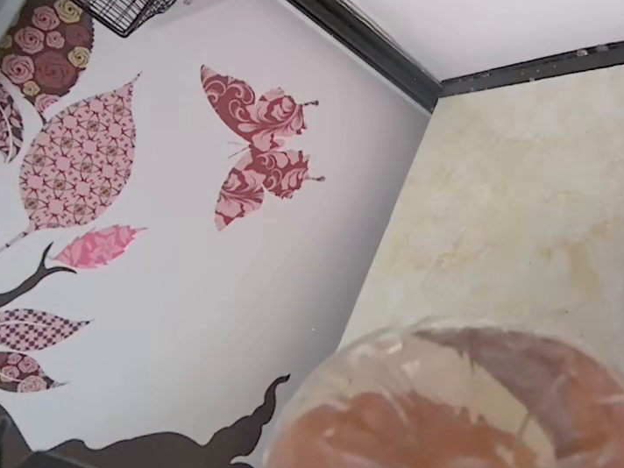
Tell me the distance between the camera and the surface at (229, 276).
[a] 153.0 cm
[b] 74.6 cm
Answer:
[b] 74.6 cm
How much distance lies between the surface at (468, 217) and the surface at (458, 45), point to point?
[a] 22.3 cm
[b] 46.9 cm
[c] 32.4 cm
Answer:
[a] 22.3 cm
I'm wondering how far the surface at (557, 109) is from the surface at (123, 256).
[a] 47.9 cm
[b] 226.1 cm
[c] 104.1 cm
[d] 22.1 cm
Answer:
[a] 47.9 cm
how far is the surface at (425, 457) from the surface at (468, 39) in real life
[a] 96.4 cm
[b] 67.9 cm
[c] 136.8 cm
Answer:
[b] 67.9 cm
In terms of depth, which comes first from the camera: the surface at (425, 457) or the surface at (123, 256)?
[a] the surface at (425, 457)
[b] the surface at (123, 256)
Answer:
[a] the surface at (425, 457)
